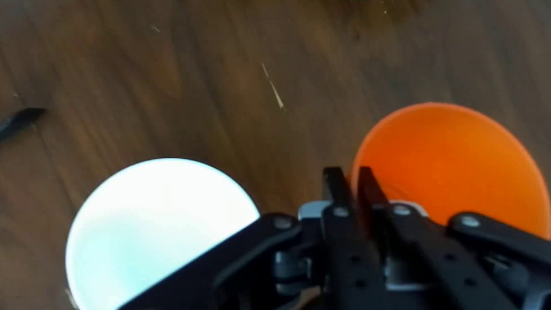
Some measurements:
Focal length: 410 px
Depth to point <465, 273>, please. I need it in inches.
3.7 in.
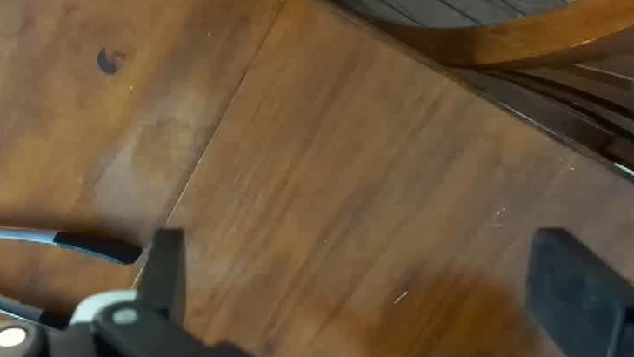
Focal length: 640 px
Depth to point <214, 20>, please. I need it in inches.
18.8 in.
